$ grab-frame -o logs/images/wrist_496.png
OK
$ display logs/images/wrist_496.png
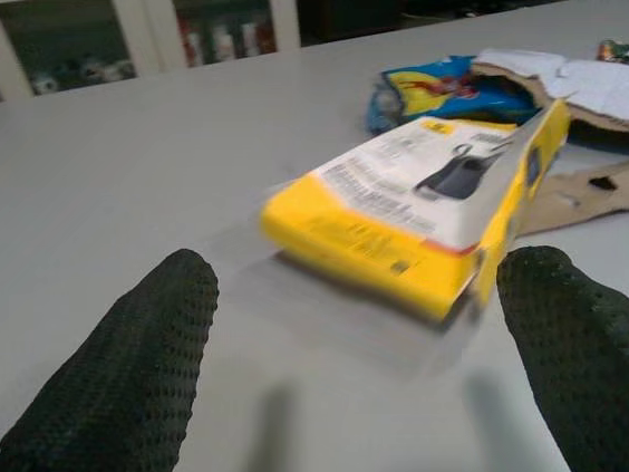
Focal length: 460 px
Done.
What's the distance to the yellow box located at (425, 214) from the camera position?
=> 22.4 centimetres
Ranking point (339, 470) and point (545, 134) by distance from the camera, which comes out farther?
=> Point (545, 134)
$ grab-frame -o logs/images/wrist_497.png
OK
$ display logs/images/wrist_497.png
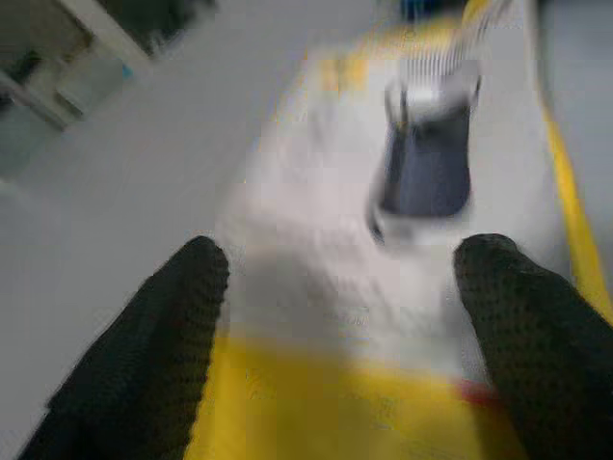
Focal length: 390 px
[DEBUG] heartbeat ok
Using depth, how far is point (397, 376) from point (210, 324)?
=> 4.8 centimetres
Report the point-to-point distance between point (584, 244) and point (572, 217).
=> 1.0 centimetres
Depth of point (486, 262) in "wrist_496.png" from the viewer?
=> 18.2 centimetres
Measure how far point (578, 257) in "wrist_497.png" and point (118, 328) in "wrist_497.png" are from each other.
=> 11.1 centimetres
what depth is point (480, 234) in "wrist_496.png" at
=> 19.4 centimetres
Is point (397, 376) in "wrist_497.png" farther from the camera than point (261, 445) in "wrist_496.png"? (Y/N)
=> N
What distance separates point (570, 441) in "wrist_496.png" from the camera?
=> 7.3 centimetres
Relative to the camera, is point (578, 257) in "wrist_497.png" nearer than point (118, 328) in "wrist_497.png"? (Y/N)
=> N
